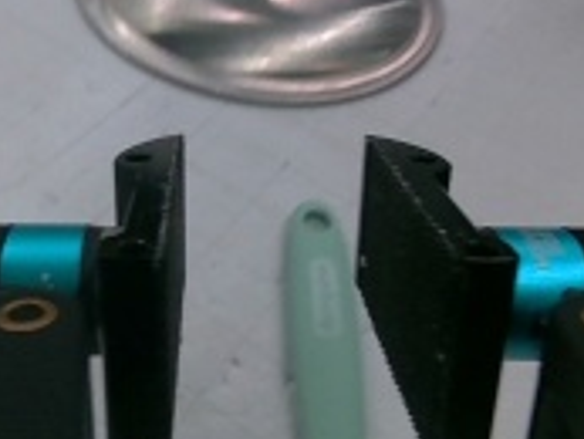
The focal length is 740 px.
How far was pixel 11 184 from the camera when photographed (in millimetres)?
208

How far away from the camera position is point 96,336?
80 millimetres

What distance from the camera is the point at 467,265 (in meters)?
0.079

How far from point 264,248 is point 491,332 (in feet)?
0.440

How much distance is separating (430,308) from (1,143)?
171mm

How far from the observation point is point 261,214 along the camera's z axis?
0.722 ft

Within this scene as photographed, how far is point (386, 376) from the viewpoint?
19.5cm

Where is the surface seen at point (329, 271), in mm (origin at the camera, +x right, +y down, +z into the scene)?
(10, 14, 208)

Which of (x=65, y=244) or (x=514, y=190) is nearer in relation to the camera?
(x=65, y=244)

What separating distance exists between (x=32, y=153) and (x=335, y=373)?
111mm

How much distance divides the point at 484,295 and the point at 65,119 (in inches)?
7.06

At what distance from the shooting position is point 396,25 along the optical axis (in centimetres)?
28.6

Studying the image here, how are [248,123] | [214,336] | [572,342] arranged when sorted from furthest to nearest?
1. [248,123]
2. [214,336]
3. [572,342]

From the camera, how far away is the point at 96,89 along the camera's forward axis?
240 millimetres

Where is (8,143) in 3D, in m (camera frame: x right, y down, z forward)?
(-0.088, -0.023, 0.218)

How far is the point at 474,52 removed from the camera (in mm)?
291

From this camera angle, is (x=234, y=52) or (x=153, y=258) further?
(x=234, y=52)

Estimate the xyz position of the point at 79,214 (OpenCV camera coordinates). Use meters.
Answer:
(-0.062, -0.001, 0.207)

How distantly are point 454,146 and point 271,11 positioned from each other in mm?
84

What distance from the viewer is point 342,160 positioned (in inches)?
9.48

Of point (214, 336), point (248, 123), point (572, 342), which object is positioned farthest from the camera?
point (248, 123)

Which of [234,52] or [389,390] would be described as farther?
[234,52]

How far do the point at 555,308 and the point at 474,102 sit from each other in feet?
0.662
